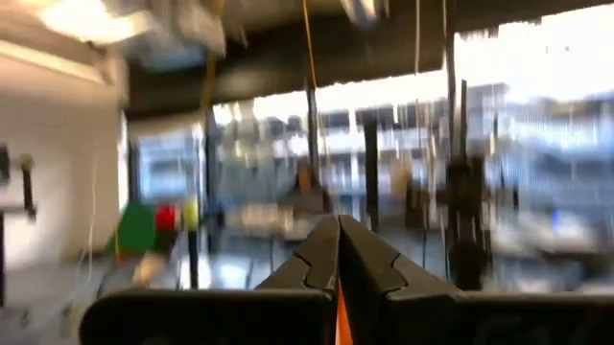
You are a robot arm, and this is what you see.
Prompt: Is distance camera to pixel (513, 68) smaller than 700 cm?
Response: yep

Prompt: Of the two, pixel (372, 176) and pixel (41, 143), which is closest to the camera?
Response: pixel (372, 176)

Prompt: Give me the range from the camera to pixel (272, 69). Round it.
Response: 346 cm

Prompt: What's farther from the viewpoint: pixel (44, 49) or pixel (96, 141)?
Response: pixel (96, 141)

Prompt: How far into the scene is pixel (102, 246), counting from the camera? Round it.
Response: 387 cm

